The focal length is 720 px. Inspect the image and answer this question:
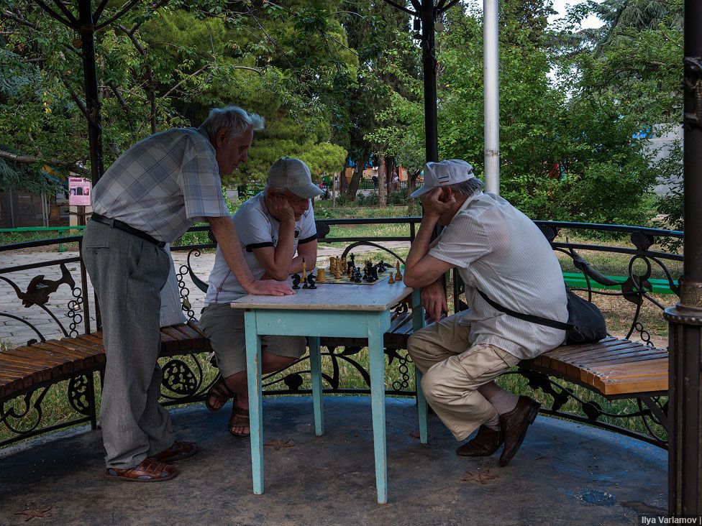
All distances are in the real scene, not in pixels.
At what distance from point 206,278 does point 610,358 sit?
1148cm

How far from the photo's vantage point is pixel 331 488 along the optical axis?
3.43 meters

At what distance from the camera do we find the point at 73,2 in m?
6.72

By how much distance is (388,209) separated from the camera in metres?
29.9

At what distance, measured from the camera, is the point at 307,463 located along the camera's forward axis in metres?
3.75

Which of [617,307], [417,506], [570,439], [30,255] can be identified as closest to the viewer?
[417,506]

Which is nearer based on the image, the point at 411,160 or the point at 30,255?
the point at 30,255

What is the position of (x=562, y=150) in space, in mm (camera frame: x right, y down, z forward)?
(3334, -1778, 11379)

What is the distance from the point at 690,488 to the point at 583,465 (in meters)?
1.64

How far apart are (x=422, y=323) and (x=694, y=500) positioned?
2.18 meters

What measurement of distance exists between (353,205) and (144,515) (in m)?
29.7

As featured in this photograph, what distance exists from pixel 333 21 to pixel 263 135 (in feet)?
23.5

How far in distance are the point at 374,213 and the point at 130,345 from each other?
25359 mm

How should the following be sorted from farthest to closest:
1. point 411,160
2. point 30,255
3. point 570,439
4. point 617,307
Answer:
point 411,160 > point 30,255 > point 617,307 > point 570,439

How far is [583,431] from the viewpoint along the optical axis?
412 centimetres

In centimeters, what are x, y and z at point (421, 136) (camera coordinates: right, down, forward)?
(122, -222, 1259)

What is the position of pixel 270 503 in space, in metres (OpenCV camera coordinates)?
(-0.37, 1.10, 3.29)

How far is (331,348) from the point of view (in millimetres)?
4399

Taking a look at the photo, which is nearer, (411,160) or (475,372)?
(475,372)

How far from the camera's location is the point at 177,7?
10.5 m

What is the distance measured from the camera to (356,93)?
26827mm

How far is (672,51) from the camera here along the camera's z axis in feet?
37.8

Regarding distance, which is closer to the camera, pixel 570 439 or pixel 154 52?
pixel 570 439
